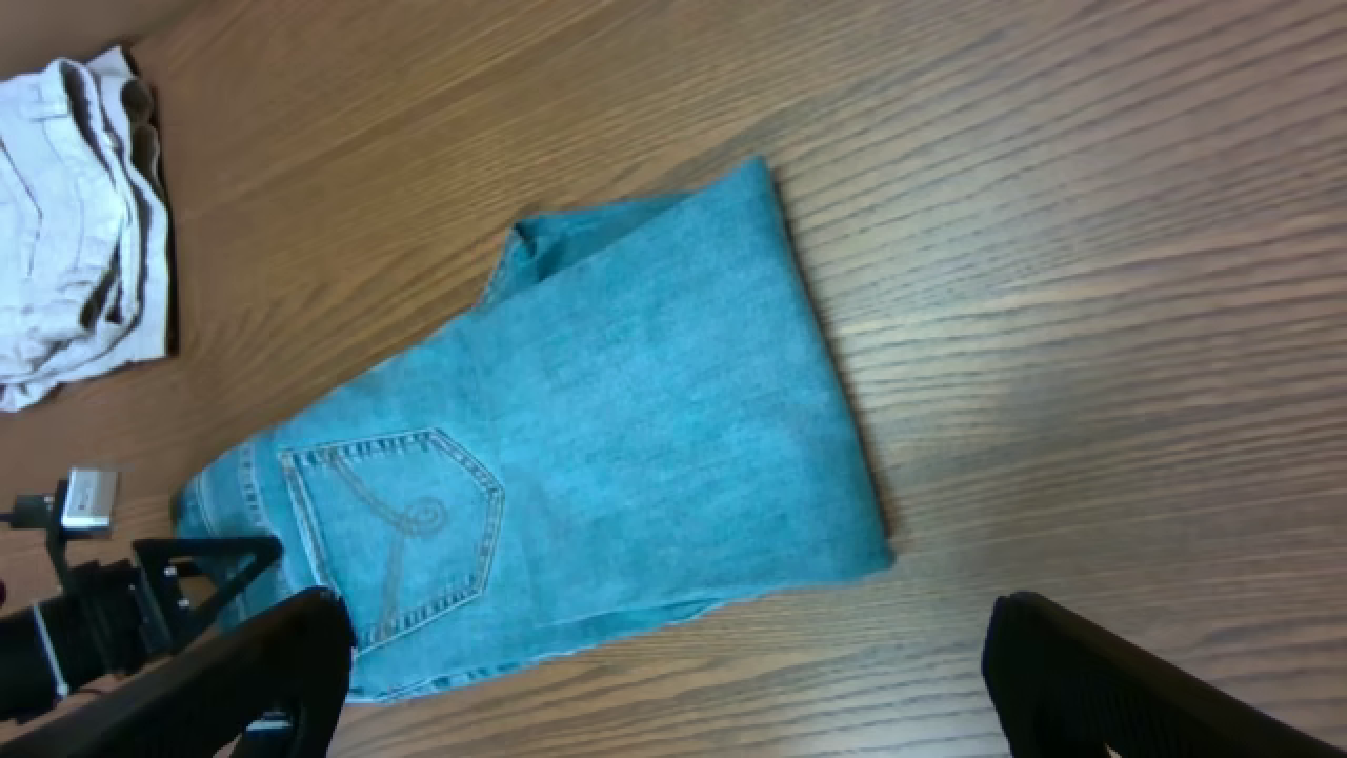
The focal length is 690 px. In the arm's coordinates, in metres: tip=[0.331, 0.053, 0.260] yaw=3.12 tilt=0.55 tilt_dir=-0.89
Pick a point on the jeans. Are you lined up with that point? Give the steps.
Jeans: at (581, 474)
Going straight down, the gripper lands at: (858, 442)
Error right in the picture ~ -0.143 m
Error up in the picture ~ -0.024 m
Picture right, in the arm's axes = (cos(yaw), sin(yaw)) = (cos(3.12), sin(3.12)) = (-1.000, 0.022)
Picture up, in the arm's axes = (-sin(yaw), cos(yaw)) = (-0.022, -1.000)
Move = error right * picture right + error up * picture up = -0.143 * (-1.000, 0.022) + (-0.024) * (-0.022, -1.000) = (0.144, 0.021) m
Goal = tip + move = (0.331, 0.053) + (0.144, 0.021) = (0.475, 0.074) m
Length of the move = sqrt(0.144**2 + 0.021**2) = 0.146 m
Lined up (within 0.02 m)? 0.146 >= 0.02, so no
